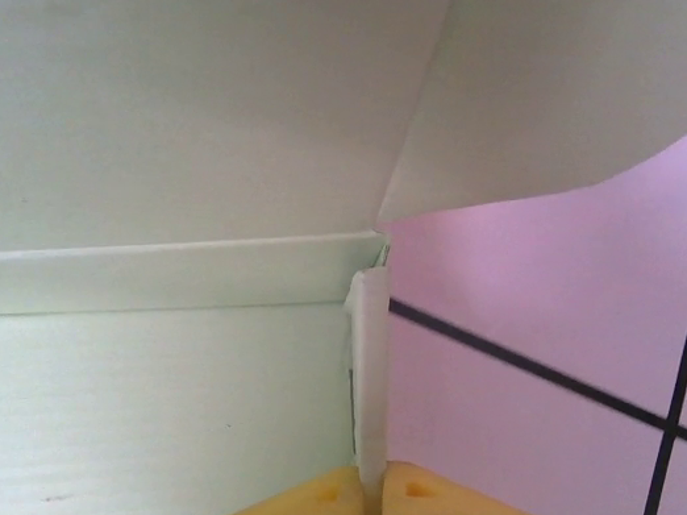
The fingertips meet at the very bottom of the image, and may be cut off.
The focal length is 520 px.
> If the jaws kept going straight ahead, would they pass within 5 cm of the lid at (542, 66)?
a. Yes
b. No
b.
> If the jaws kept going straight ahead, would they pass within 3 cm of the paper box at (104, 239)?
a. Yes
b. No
b.
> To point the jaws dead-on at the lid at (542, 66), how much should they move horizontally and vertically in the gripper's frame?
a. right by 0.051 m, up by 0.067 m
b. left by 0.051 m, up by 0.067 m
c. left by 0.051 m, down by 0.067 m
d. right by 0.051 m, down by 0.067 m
a.
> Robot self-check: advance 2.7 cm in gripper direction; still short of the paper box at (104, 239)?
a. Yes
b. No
a.
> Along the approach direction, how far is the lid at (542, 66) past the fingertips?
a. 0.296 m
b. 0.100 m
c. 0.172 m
b.
